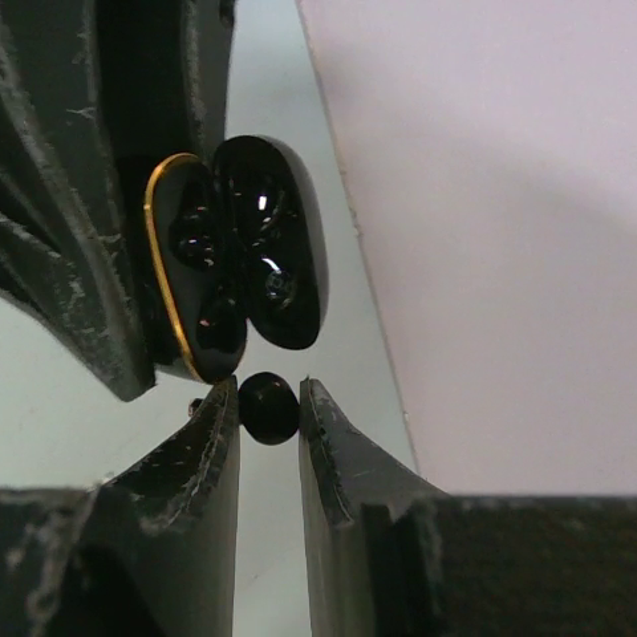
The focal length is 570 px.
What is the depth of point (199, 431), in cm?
10.2
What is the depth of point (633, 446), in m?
0.626
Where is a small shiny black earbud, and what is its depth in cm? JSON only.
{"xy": [266, 397], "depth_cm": 13.9}
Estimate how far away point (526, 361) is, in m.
0.667
